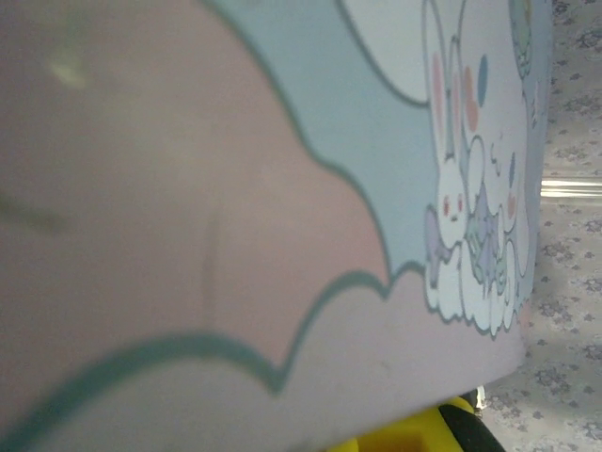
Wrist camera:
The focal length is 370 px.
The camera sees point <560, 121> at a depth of 0.614 metres.
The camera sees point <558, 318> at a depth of 0.630 metres.
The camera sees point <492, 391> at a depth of 0.616 metres.
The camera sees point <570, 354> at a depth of 0.599 metres.
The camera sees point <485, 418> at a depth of 0.600 metres.
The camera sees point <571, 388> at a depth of 0.577 metres.
